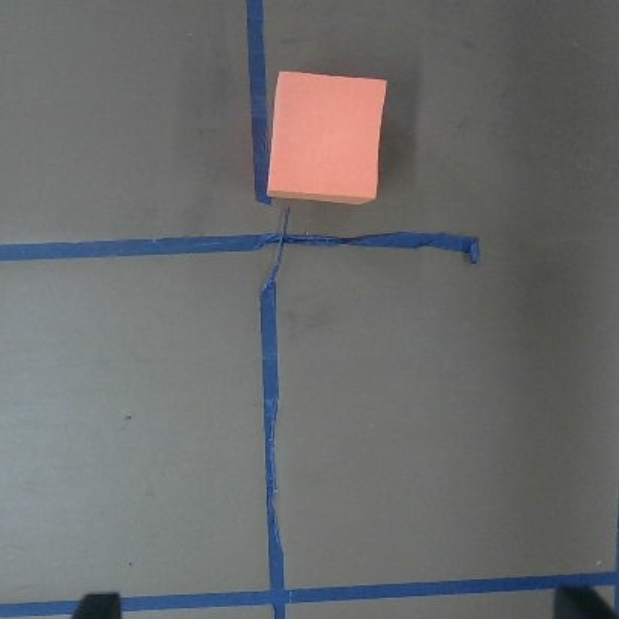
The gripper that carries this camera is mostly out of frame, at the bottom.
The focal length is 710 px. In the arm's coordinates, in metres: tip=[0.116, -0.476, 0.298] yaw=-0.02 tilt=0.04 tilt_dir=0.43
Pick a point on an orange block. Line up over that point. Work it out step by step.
Orange block: at (327, 116)
Spot straight below the gripper: (285, 401)
Offset right in the image ≈ 0.024 m
Offset up in the image ≈ 0.164 m
Image right, in the arm's axes = (cos(yaw), sin(yaw)) = (cos(-0.02), sin(-0.02)) = (1.000, -0.020)
Image up, in the arm's axes = (-sin(yaw), cos(yaw)) = (0.020, 1.000)
Move = offset right × image right + offset up × image up = 0.024 × (1.000, -0.020) + 0.164 × (0.020, 1.000) = (0.027, 0.164) m
New position = tip + move = (0.116, -0.476) + (0.027, 0.164) = (0.143, -0.312) m
Distance to move = √(0.027² + 0.164²) = 0.166 m
Lined up to begin with (within 0.02 m)? 0.166 ≥ 0.02, so no
